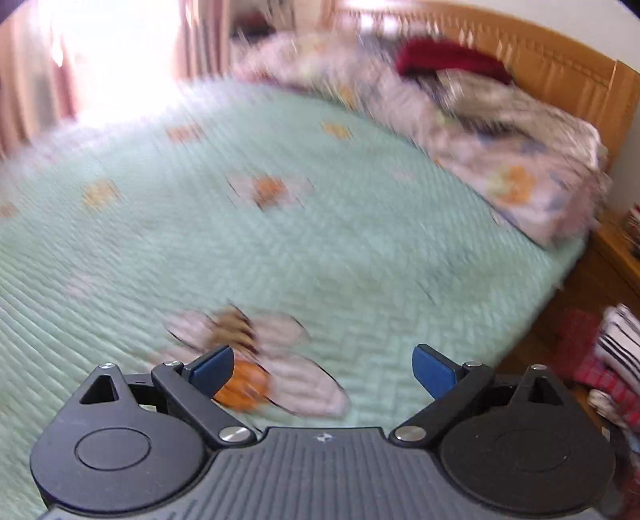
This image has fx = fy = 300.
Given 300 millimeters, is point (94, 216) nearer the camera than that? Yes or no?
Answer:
No.
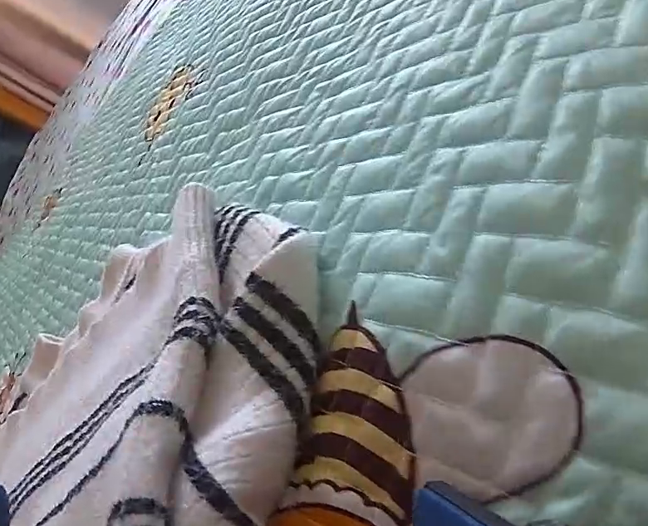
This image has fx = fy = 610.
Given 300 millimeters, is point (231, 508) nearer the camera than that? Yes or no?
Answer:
Yes.
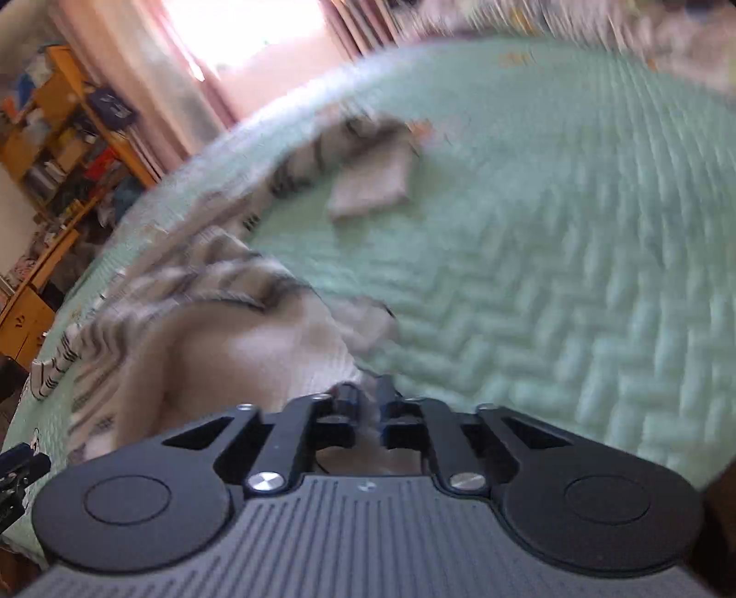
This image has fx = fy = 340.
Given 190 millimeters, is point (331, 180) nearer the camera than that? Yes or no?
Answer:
No.
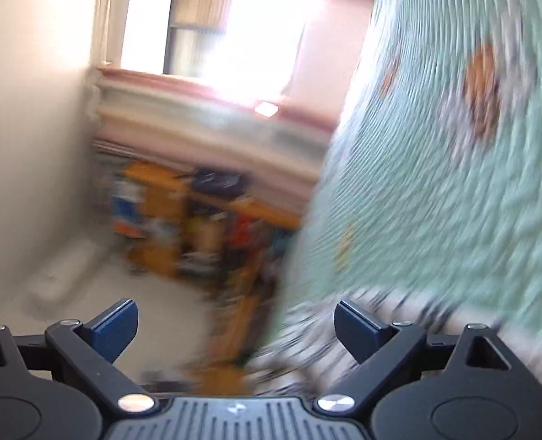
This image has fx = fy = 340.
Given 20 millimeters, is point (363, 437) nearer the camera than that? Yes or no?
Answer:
No.
